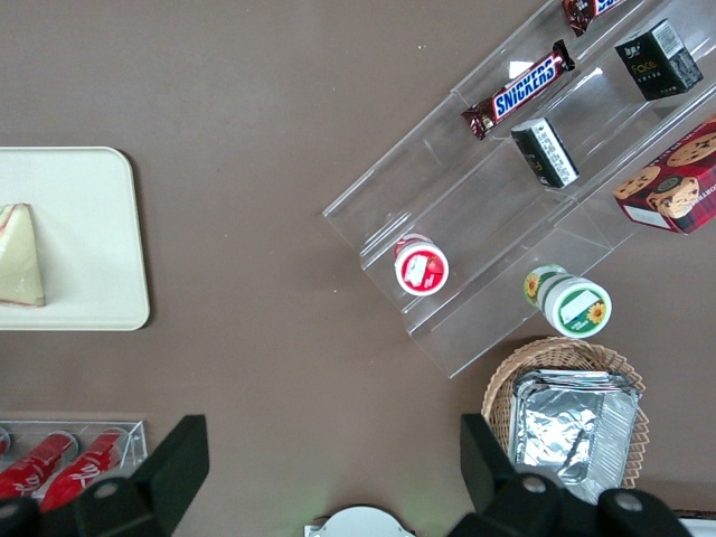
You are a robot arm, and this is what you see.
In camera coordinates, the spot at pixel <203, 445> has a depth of 13.7 cm.
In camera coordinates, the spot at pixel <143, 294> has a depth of 62.0 cm.
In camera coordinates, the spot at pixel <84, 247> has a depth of 61.0 cm.
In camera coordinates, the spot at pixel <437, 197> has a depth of 57.7 cm.
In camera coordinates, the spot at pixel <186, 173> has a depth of 58.2 cm.
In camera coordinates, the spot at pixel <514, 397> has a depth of 58.4 cm.
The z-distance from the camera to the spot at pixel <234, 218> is 59.4 cm.
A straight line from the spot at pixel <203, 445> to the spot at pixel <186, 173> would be 51.2 cm long.
